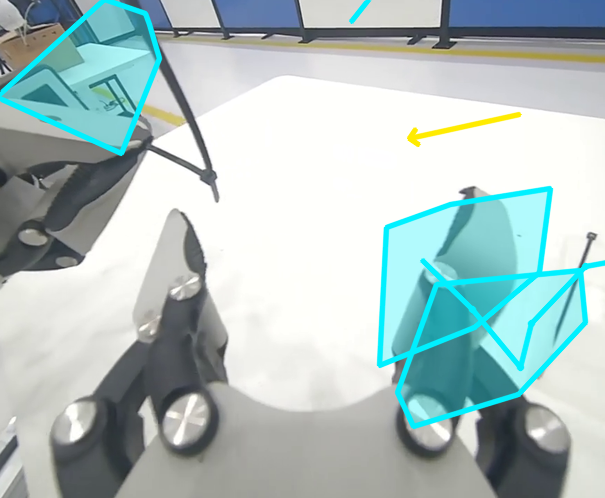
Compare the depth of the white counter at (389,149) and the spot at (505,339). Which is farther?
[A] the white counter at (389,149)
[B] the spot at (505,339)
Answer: A
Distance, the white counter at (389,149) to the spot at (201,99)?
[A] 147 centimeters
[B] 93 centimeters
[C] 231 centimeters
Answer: C
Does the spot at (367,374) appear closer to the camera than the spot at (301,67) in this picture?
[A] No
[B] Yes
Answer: B
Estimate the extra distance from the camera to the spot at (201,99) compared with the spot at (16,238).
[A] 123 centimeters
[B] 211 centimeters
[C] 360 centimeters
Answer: B
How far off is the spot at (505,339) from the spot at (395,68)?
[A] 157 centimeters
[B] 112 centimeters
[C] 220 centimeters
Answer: C
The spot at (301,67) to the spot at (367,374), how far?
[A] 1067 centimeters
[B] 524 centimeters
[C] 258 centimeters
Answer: C
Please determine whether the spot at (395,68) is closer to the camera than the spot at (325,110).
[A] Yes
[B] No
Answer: B
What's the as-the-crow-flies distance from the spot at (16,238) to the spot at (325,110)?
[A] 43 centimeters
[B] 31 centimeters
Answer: A
